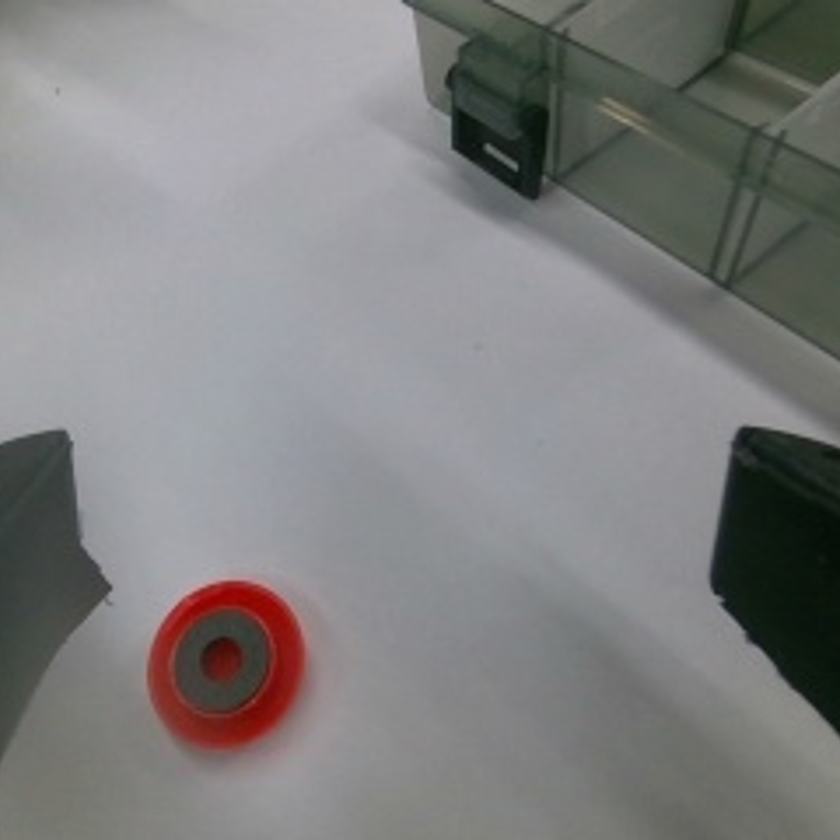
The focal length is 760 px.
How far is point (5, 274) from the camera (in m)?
0.214
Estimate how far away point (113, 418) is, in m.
0.179
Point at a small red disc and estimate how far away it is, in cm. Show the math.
Pixel: (197, 670)
Endpoints: (225, 582), (225, 747)
Span in pixels = 747 - 582 = 165 px
Actual span: about 2.9 cm
Depth = focal length * actual span / span in pixels = 760 * 2.9 / 165 = 13.4 cm
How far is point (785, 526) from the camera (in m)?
0.079
